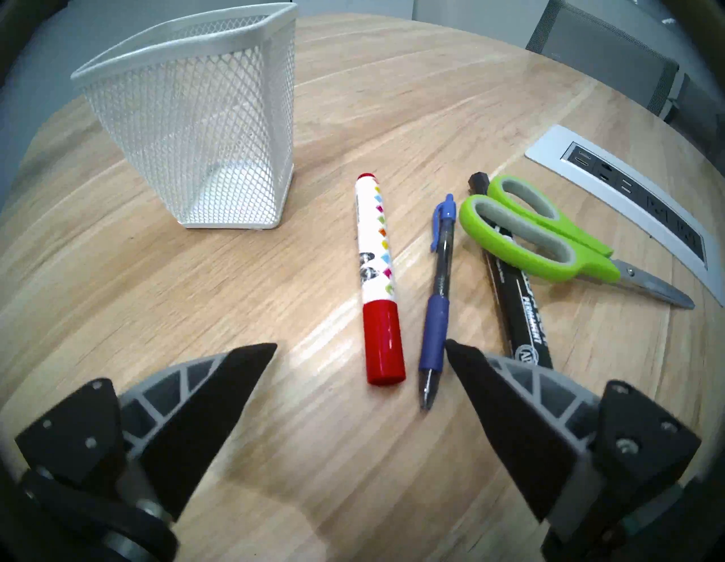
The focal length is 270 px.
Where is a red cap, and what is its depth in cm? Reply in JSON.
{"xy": [384, 344], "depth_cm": 11.8}
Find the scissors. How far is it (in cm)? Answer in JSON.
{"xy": [549, 240], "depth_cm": 14.5}
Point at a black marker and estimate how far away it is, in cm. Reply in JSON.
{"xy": [518, 303], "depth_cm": 13.1}
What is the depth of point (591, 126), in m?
0.30
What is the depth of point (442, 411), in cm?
11.6
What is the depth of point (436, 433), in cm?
11.1
